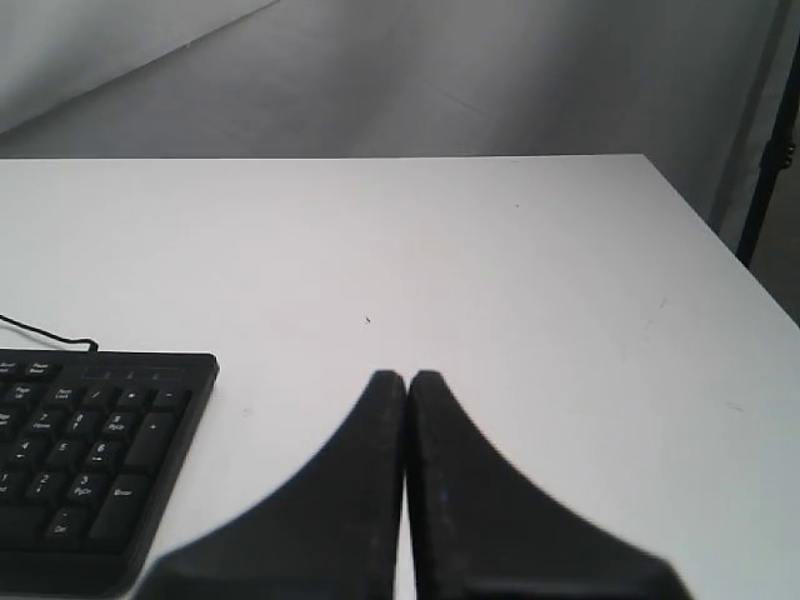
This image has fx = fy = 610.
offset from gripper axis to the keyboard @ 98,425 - Left: 0.16 m; down: 0.11 m.
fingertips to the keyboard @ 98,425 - 0.26 m.
